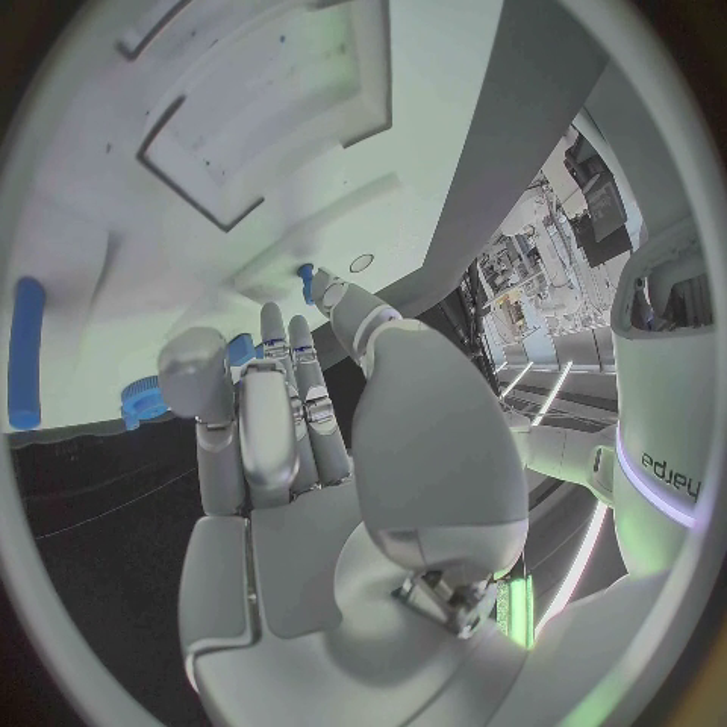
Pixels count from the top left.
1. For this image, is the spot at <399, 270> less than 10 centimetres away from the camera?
No.
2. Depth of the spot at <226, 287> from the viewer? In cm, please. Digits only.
11
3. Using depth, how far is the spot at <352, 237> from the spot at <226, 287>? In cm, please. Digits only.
9
